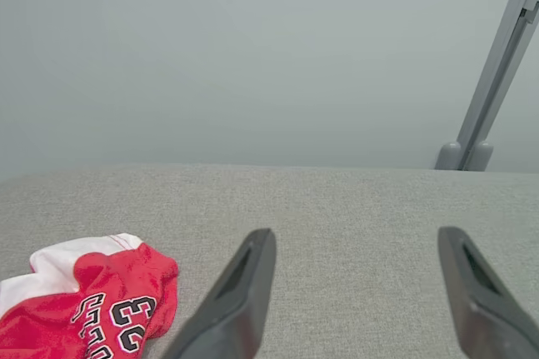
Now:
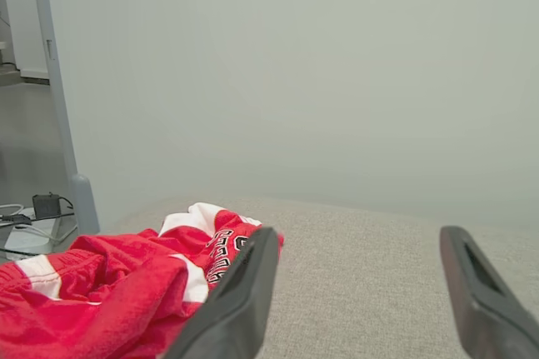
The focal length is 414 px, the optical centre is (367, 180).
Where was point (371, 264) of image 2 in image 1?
[299, 282]
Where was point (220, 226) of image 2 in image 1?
[85, 287]
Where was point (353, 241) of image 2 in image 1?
hidden
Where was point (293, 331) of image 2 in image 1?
out of view
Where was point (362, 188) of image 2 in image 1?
[261, 111]
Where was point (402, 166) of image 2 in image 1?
[307, 83]
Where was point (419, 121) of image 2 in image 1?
[323, 28]
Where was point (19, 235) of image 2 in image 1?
out of view
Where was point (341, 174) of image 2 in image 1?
[234, 97]
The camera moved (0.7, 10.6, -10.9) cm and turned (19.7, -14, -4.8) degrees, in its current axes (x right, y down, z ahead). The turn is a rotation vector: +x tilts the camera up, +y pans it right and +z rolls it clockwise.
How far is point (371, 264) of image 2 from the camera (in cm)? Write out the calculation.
In image 1: (299, 282)
Lens distortion: small
Corrected for the turn = (299, 282) rotated by (-19.7, 14, 4.8) degrees = (383, 449)
Disparity in y = 449 - 264 = 185 px
Pixels from centre = 449 - 180 = 269 px
Depth = (focal length · move down - pixels from centre · move ahead) / disparity = (414 · 10.6 - 269 · (-10.9)) / 185 = (4388.4 - (-2932.1)) / 185 = 7320.5 / 185 = 39.6 cm
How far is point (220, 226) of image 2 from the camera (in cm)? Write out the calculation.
In image 1: (85, 287)
Lens distortion: small
Corrected for the turn = (85, 287) rotated by (-19.7, 14, 4.8) degrees = (173, 411)
Disparity in y = 411 - 226 = 185 px
Pixels from centre = 411 - 180 = 231 px
Depth = (focal length · move down - pixels from centre · move ahead) / disparity = (414 · 10.6 - 231 · (-10.9)) / 185 = (4388.4 - (-2517.9)) / 185 = 6906.3 / 185 = 37.3 cm
